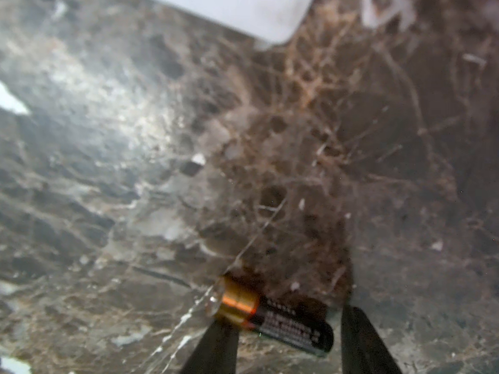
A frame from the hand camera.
### How far is the battery at 236,303 from the end effector fingertips?
2.2 centimetres.

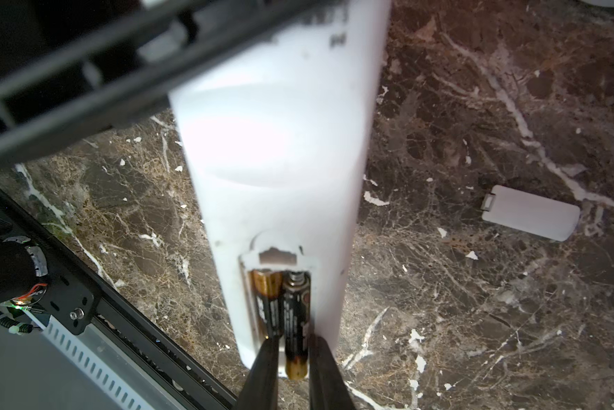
### How far is the small grey-white plastic cover at 539,215 from the end effector fingertips?
19.9 centimetres.

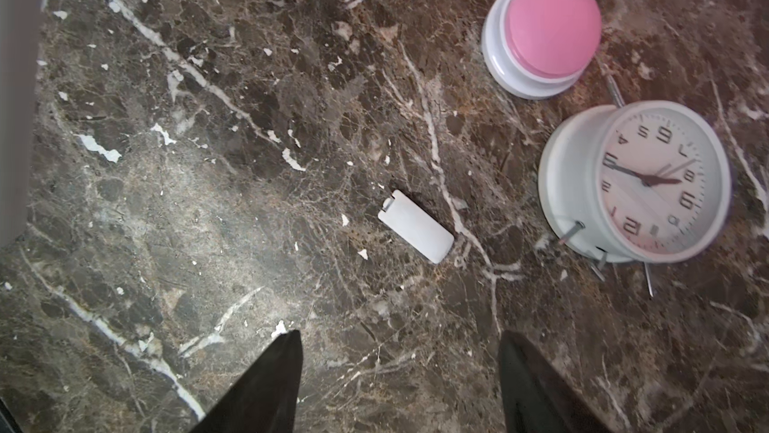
### How far is the pink dome button at 551,13 from the end effector fingertips?
23.0 centimetres.

